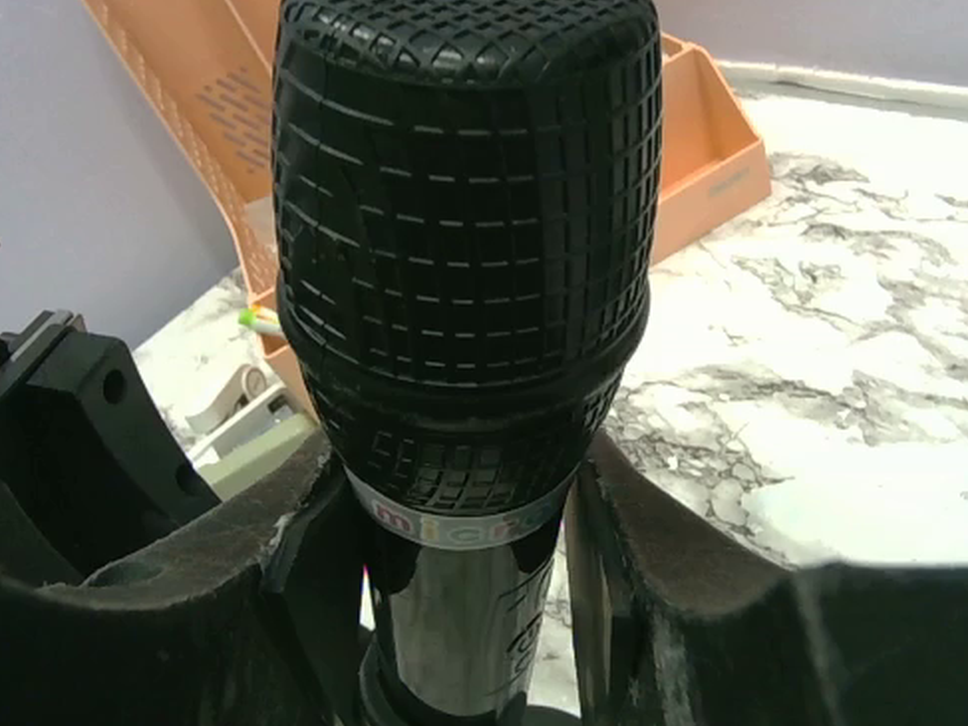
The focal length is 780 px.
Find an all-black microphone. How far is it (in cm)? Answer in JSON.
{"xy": [470, 86], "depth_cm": 6.7}
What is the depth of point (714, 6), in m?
0.63
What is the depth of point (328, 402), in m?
0.09
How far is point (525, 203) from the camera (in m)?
0.07
